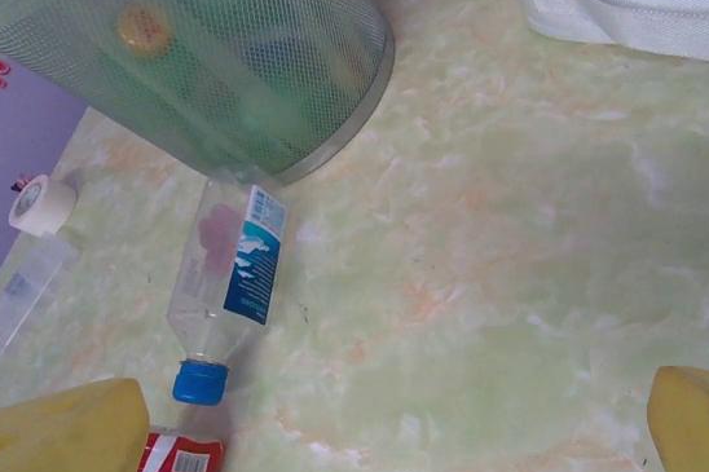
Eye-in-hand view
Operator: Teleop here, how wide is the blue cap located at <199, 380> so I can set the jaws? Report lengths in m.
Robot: 0.031
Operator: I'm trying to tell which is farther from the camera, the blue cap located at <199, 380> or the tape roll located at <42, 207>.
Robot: tape roll
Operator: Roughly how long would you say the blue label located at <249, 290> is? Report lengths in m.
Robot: 0.087
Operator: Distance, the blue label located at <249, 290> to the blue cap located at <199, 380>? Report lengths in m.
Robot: 0.061
